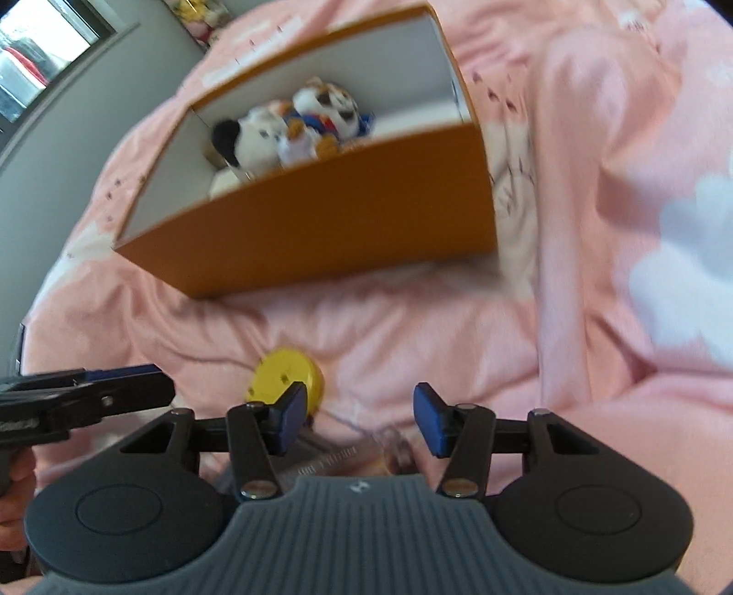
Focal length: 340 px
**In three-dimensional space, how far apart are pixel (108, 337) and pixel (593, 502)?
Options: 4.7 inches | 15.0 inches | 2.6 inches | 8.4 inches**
15.0 inches

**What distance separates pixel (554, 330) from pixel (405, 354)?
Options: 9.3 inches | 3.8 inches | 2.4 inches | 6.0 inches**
3.8 inches

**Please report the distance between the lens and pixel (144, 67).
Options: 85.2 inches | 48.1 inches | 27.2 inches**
48.1 inches

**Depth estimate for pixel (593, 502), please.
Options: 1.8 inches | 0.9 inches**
1.8 inches

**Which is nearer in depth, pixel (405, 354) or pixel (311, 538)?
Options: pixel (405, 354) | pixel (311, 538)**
pixel (311, 538)

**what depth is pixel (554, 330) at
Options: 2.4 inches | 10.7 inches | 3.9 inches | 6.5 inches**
6.5 inches

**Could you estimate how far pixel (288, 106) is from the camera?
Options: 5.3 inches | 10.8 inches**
10.8 inches

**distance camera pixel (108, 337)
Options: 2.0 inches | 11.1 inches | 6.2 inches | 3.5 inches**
11.1 inches

